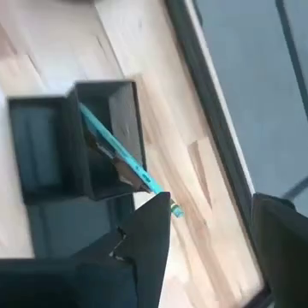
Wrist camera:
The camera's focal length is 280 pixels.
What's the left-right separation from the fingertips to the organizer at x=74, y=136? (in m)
Left 0.125m.
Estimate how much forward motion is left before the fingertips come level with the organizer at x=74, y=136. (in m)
0.177m.
